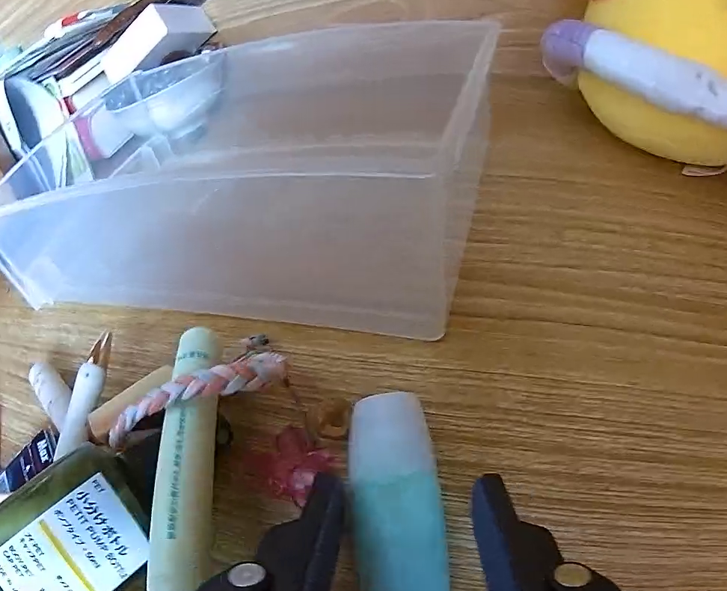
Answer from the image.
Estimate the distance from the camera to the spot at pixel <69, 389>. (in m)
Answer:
0.171
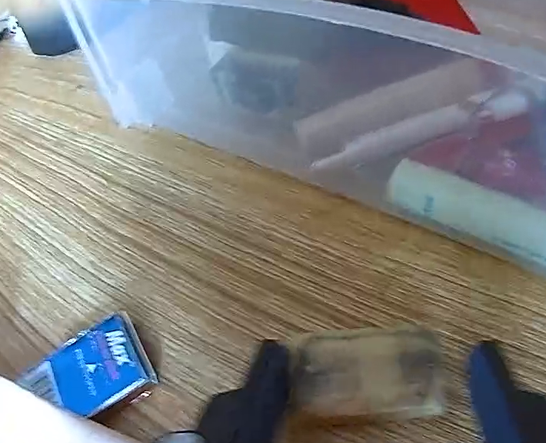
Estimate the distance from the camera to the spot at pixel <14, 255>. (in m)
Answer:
0.186
